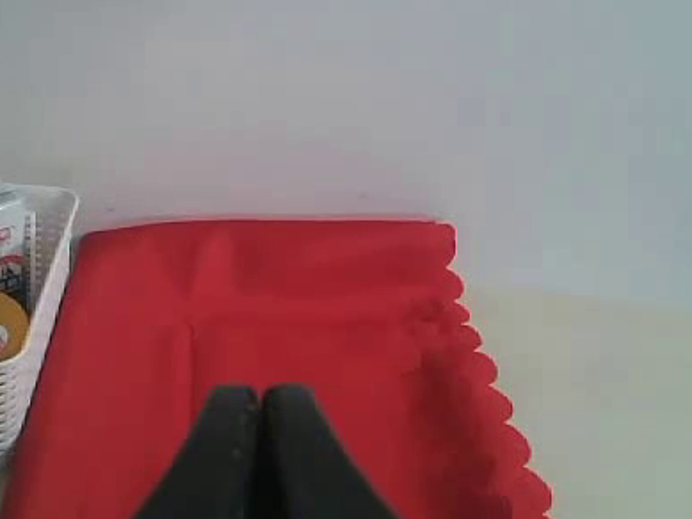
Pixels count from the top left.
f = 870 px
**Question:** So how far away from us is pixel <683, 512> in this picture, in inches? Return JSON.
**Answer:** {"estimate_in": 23.0}

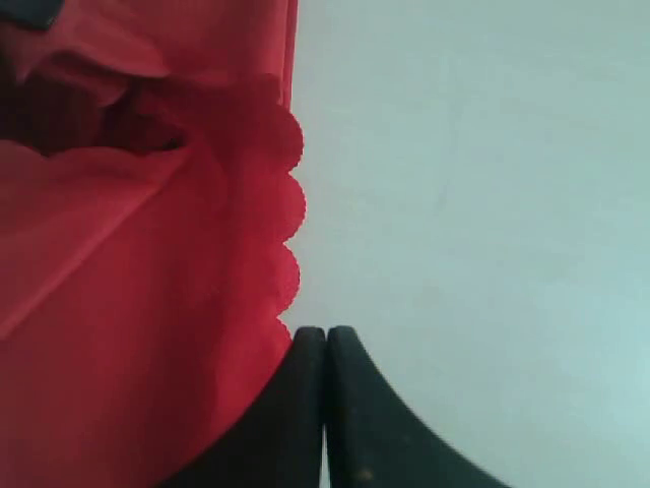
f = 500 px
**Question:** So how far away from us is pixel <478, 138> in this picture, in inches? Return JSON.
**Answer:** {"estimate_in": 12.8}

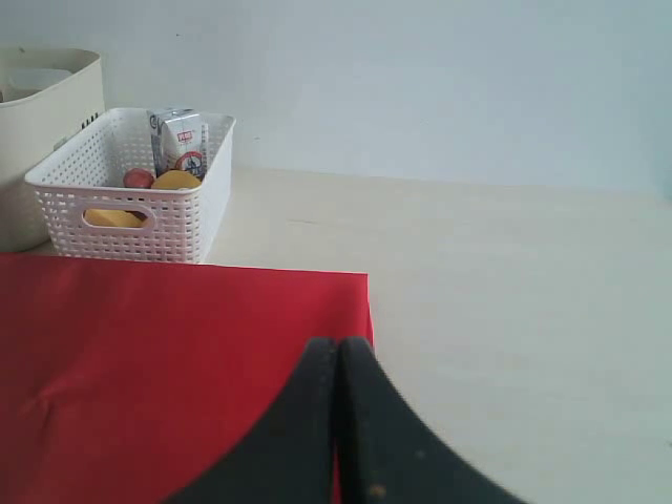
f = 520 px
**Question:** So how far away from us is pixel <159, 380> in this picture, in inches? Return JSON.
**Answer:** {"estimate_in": 14.0}

